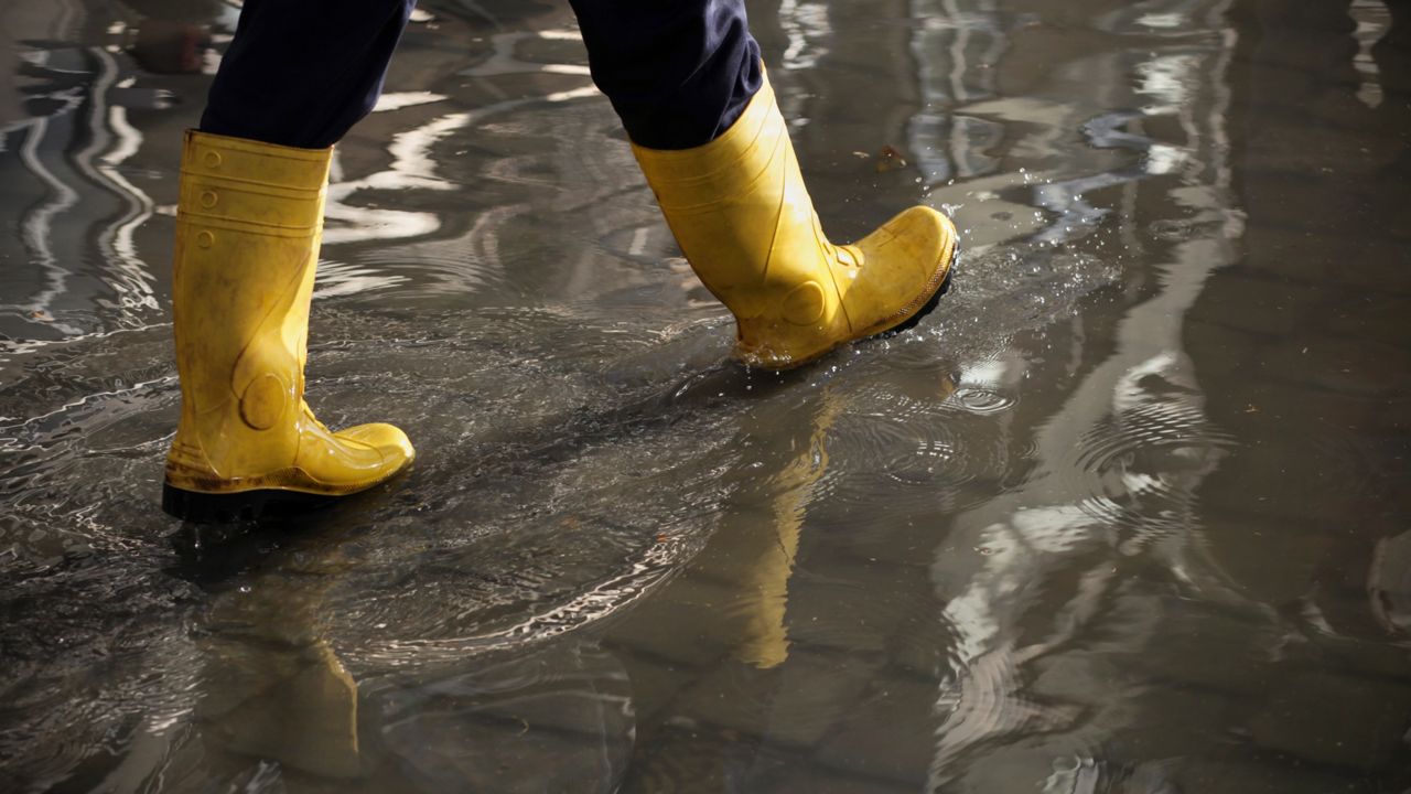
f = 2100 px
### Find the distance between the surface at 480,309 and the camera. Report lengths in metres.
The depth is 2.664 metres.

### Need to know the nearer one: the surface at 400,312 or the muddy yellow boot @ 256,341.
I'd say the muddy yellow boot @ 256,341.

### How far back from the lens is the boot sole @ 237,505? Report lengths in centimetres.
That's 211.7 centimetres.

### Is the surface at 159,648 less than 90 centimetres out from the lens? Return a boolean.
False

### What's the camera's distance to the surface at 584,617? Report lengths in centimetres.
Roughly 196.2 centimetres.

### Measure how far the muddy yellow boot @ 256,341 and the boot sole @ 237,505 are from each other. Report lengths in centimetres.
Roughly 16.8 centimetres.

